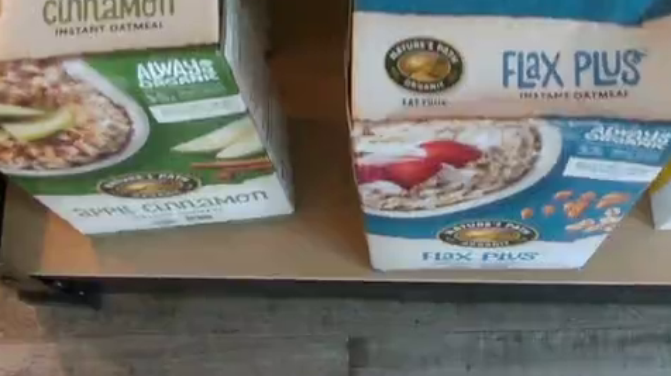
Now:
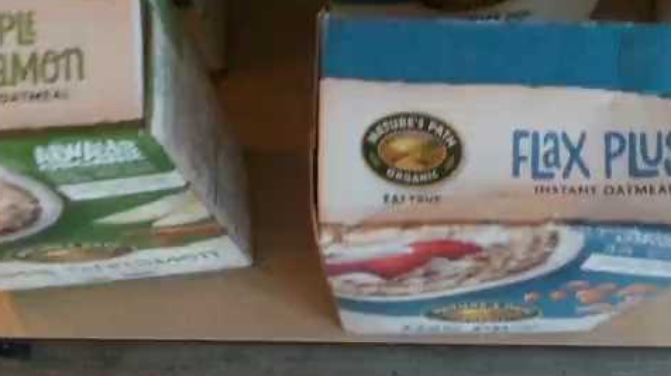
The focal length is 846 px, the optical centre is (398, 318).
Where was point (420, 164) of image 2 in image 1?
[431, 76]
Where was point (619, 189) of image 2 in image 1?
[586, 94]
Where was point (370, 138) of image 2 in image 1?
[391, 56]
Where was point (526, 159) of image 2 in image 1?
[513, 73]
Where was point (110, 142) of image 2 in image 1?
[193, 61]
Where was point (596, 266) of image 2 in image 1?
[575, 172]
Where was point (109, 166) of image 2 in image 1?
[190, 86]
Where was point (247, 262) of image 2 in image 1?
[289, 209]
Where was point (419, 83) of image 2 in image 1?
[429, 15]
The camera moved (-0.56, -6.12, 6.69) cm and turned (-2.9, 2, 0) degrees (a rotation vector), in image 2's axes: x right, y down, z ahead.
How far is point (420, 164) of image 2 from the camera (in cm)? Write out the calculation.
Same point in image 1: (431, 76)
Lens distortion: small
Without the rotation = (431, 76) rotated by (2.9, -2, 0) degrees = (402, 29)
Disparity in y = 29 - 164 = -135 px
Pixels from centre = 29 - 318 = -289 px
Depth = (focal length · move down - pixels from centre · move ahead) / disparity = (846 · (-6.12) - (-289) · 6.69) / (-135) = (-5177.52 - (-1933.41)) / (-135) = -3244.11 / (-135) = 24.0 cm
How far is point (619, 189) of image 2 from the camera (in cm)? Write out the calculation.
Same point in image 1: (586, 94)
Lens distortion: small
Without the rotation = (586, 94) rotated by (2.9, -2, 0) degrees = (558, 49)
Disparity in y = 49 - 189 = -140 px
Pixels from centre = 49 - 318 = -269 px
Depth = (focal length · move down - pixels from centre · move ahead) / disparity = (846 · (-6.12) - (-269) · 6.69) / (-140) = (-5177.52 - (-1799.61)) / (-140) = -3377.91 / (-140) = 24.1 cm
